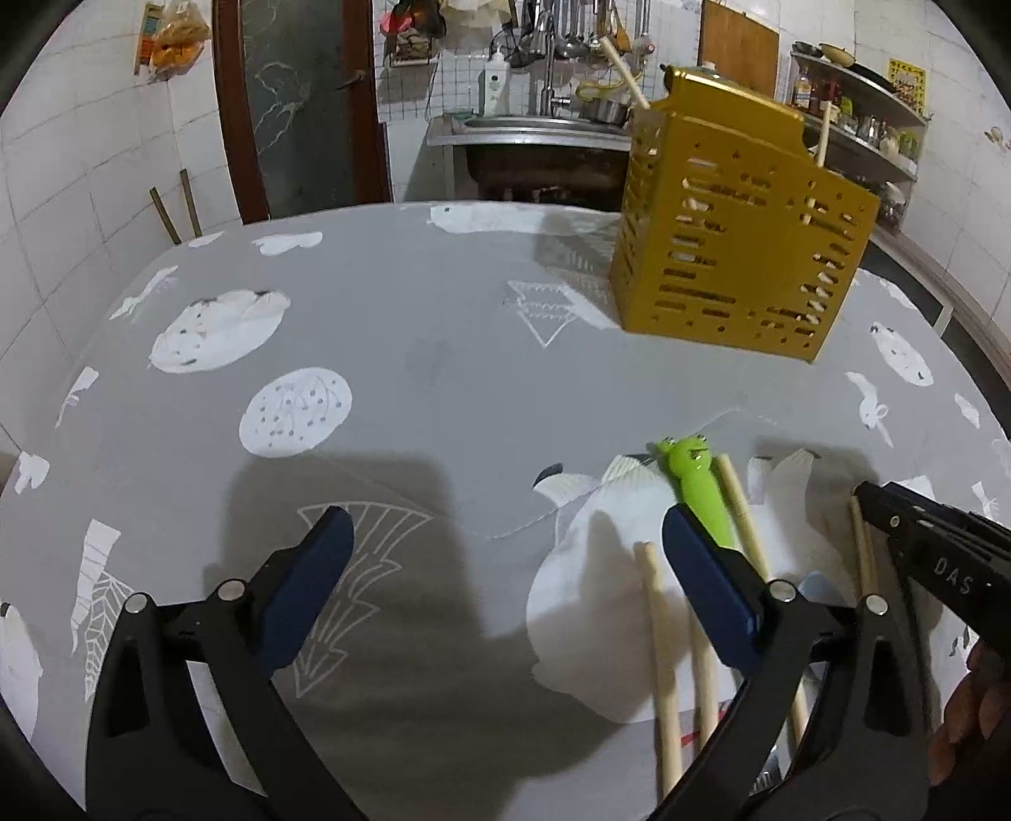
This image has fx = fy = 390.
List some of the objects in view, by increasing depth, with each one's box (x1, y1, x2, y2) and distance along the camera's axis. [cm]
1. wooden chopstick: [714, 454, 810, 746], 12.5 cm
2. wooden chopstick: [635, 542, 683, 798], 13.0 cm
3. gold perforated utensil holder: [610, 69, 879, 361], 16.7 cm
4. metal sink: [427, 116, 631, 153], 73.8 cm
5. white plastic bottle: [480, 51, 510, 116], 98.2 cm
6. metal pot: [582, 99, 630, 126], 105.2 cm

